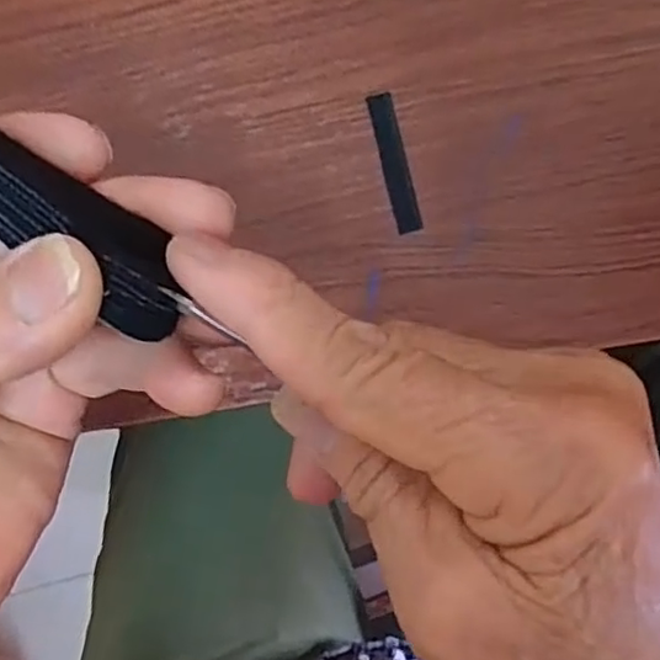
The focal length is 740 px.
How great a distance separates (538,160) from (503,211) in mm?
24

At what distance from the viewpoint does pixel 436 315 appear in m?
0.280

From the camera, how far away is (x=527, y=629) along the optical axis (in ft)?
0.411

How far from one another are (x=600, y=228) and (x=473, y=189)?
0.050 m

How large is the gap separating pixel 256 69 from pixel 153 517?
0.220m

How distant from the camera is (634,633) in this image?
0.123 meters

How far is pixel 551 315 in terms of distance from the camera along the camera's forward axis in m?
0.279

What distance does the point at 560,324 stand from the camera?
27.8 centimetres

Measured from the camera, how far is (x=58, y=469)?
0.611 feet

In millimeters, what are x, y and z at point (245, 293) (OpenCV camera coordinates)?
(-16, -7, 143)

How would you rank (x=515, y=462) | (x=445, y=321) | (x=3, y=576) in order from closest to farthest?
(x=515, y=462)
(x=3, y=576)
(x=445, y=321)

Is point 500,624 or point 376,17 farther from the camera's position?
point 376,17

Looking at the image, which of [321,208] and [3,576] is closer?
[3,576]

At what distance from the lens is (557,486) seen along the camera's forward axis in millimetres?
120

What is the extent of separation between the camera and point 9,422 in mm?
177

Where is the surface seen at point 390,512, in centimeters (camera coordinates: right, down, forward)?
(1.2, 3.6, 14.4)

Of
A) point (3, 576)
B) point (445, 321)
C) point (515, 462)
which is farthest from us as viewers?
point (445, 321)

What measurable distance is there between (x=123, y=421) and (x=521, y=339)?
150 millimetres

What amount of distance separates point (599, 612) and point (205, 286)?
92mm

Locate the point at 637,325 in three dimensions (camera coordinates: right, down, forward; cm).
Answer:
(11.4, -0.1, 27.7)

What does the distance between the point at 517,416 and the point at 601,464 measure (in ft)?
0.050

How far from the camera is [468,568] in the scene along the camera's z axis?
0.424 ft

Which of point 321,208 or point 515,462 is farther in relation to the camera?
point 321,208
